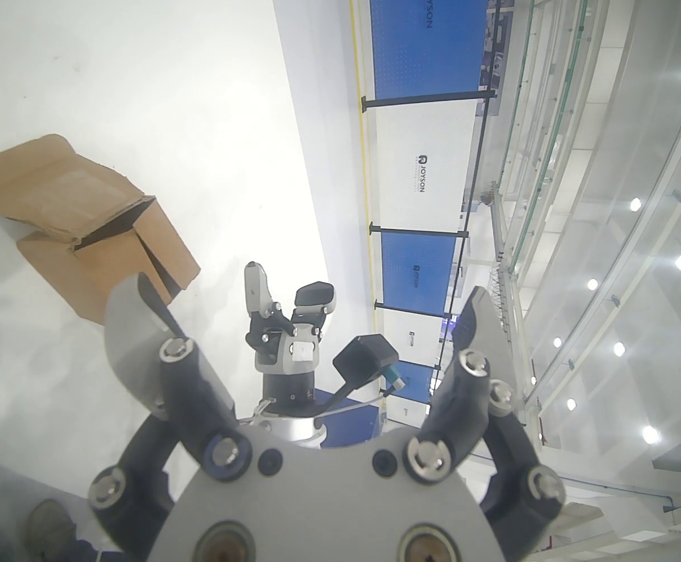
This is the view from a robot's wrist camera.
Q1. How far into the scene is the spot at (148, 223), counting from the camera, in millimetres? Roughly is fine.
A1. 195 mm

Q2. How far is the spot at (178, 39) to the spot at (281, 152), in millimetres? Roughly is fine.
A2. 231 mm

Q3. What's the z-distance of the spot at (281, 152) from the camera, in millimetres? Roughly is fine.
A3. 489 mm

Q4. Depth estimate for the spot at (343, 127), please. In millimetres, please. Roughly is fine.
A4. 2384 mm

Q5. Under 2600 mm from the camera, the spot at (392, 313)? Write 1 for yes and 0 for no.
A5. 0

